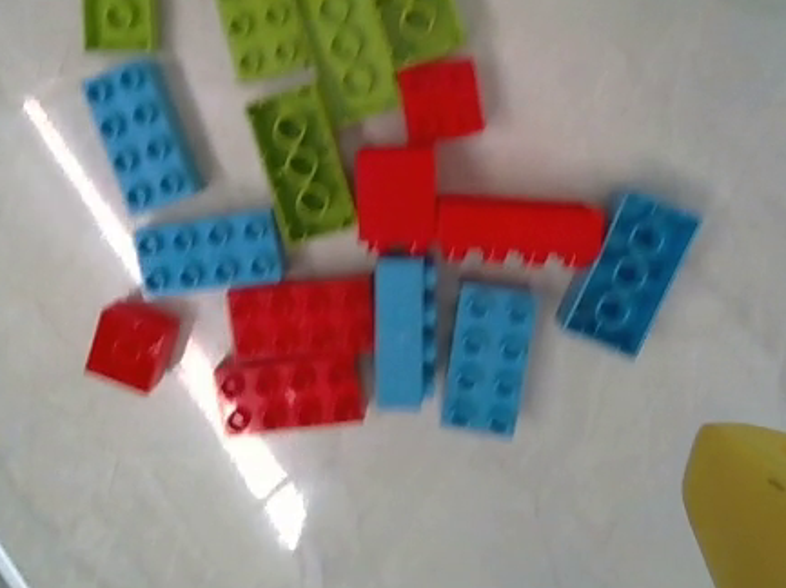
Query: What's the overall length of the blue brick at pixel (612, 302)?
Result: close to 6.1 cm
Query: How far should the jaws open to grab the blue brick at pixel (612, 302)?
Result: Looks like 3.0 cm.
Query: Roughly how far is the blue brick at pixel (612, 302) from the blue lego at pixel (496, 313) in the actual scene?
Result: About 4.7 cm apart.
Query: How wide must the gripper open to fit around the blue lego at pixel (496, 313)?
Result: Around 3.0 cm, I'd say.
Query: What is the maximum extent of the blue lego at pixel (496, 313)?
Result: close to 6.3 cm
